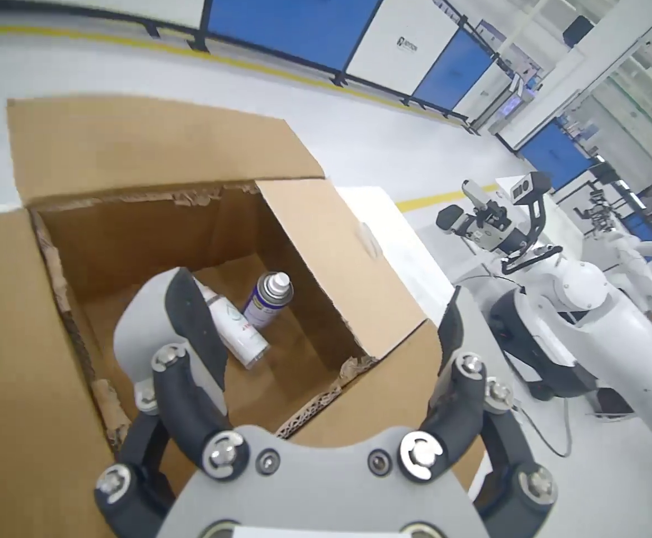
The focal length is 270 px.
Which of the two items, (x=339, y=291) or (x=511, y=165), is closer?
(x=339, y=291)

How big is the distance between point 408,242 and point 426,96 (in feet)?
12.604

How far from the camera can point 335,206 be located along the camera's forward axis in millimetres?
343

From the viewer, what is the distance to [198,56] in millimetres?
1753

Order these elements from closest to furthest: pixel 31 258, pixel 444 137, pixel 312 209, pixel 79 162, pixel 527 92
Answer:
pixel 31 258, pixel 79 162, pixel 312 209, pixel 444 137, pixel 527 92

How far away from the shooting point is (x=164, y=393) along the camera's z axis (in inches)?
2.73

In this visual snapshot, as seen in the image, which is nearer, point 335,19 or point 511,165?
point 335,19

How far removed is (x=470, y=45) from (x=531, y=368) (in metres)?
3.728

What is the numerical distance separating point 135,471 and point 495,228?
49.7 cm

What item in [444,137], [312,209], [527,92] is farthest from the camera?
[527,92]

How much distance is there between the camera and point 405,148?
279.4 cm

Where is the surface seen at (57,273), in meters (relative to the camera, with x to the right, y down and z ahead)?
(-0.181, 0.003, 0.167)

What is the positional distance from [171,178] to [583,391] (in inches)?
82.07

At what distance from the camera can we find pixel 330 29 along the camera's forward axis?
2212 mm

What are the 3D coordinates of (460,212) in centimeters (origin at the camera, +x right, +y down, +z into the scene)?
(26.0, -10.9, 51.6)

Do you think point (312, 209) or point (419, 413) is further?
point (312, 209)

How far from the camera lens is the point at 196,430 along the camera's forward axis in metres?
0.064

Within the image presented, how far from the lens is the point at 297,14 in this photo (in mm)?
1996

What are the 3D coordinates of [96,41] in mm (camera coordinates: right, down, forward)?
(-1280, -1269, 1362)

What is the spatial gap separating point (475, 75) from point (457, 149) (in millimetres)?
1096

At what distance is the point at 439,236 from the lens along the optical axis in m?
2.210

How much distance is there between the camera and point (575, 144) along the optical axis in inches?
174.78

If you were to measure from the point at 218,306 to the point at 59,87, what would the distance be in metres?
1.605
